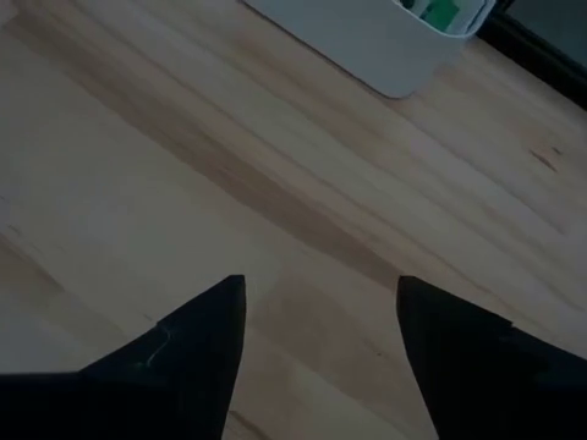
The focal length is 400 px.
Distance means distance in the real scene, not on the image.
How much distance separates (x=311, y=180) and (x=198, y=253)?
98mm

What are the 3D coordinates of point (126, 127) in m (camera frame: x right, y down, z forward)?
(-0.118, -0.065, 0.279)

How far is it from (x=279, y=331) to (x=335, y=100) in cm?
18.7

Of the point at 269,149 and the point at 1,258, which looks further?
the point at 269,149

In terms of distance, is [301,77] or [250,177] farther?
[301,77]

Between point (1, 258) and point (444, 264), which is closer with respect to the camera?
point (1, 258)

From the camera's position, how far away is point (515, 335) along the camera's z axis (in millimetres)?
71

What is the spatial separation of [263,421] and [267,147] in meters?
0.186

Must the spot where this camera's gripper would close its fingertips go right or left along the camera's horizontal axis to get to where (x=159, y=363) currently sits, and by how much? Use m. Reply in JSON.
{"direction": "left", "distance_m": 0.029}

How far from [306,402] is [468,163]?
229mm

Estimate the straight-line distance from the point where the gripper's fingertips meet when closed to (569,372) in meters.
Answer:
0.060

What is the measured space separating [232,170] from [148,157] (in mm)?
59

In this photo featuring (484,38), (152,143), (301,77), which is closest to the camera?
(152,143)

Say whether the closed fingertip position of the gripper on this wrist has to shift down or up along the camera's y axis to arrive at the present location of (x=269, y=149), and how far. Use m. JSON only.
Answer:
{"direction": "up", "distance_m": 0.072}

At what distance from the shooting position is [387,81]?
31.8cm

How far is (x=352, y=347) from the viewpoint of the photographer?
26.4 centimetres

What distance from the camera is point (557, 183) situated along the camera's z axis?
0.345 meters

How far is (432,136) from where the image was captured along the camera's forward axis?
13.13 inches

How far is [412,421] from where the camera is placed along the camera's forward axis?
0.257m

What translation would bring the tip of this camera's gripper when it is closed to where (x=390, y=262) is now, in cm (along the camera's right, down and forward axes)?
(6.1, 1.1, 18.0)

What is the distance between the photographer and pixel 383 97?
335mm

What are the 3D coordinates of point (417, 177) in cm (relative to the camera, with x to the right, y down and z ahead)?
(9.8, -3.4, 31.7)

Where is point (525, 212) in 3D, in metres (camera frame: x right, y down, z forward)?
(0.191, -0.007, 0.328)

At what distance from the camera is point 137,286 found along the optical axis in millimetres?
248

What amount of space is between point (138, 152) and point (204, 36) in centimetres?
11.4

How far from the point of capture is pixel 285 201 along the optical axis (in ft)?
0.942

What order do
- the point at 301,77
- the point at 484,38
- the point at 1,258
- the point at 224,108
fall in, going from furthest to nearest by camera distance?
the point at 484,38, the point at 301,77, the point at 224,108, the point at 1,258
